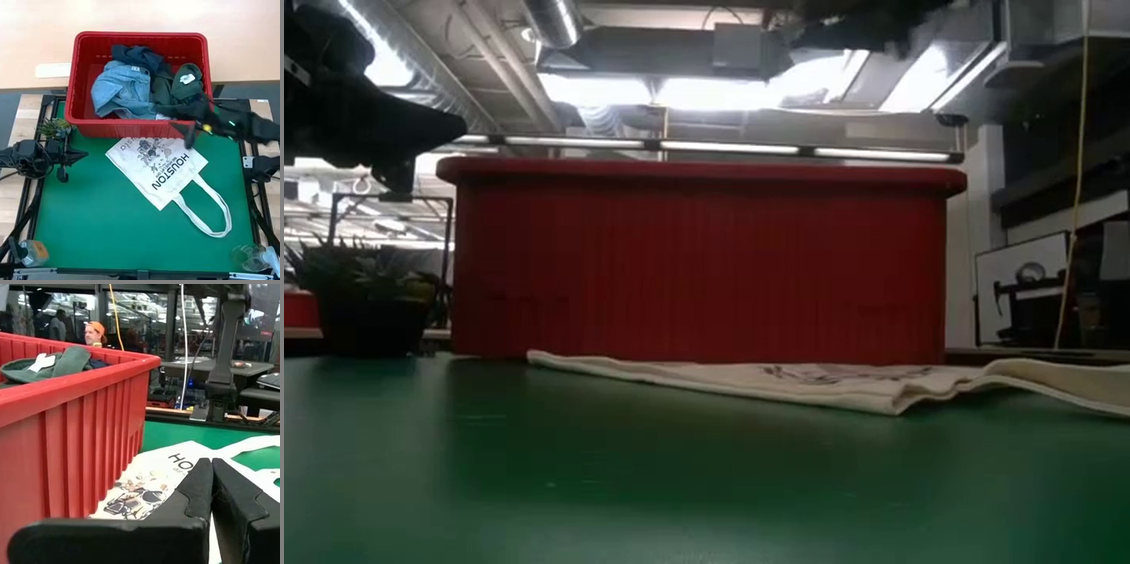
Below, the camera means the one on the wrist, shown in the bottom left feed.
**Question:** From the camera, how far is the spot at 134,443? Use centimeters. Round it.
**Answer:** 52 cm

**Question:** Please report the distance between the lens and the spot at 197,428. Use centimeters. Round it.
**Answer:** 74 cm

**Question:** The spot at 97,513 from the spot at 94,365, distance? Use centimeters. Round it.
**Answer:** 30 cm

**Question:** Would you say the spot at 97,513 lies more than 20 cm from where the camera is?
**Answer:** Yes

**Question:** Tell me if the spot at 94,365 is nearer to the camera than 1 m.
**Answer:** Yes

